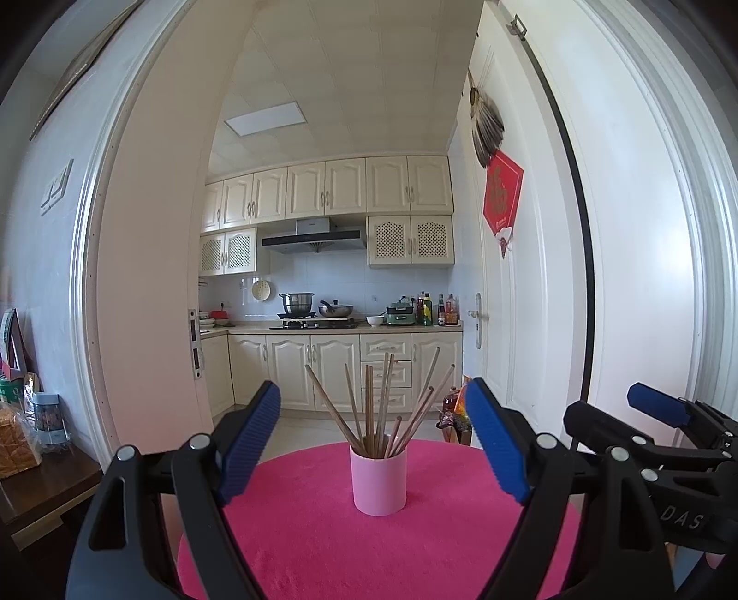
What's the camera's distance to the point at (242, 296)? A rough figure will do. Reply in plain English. Along the camera's viewing axis, the point at (242, 296) is 281 cm out.
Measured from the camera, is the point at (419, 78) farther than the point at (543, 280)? Yes
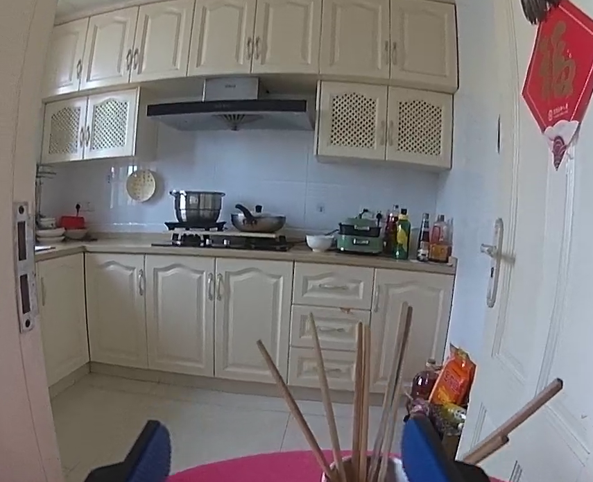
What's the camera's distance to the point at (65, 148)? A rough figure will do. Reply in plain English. Along the camera's viewing axis, the point at (65, 148) is 249 cm out.
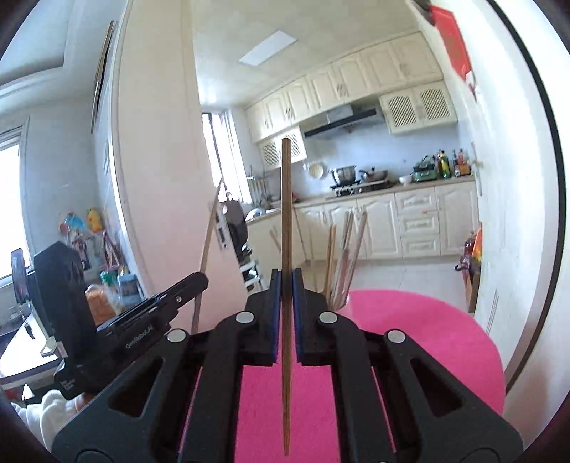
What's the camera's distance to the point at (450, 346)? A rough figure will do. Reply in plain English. Along the camera's viewing axis, the point at (450, 346) is 22 cm out.
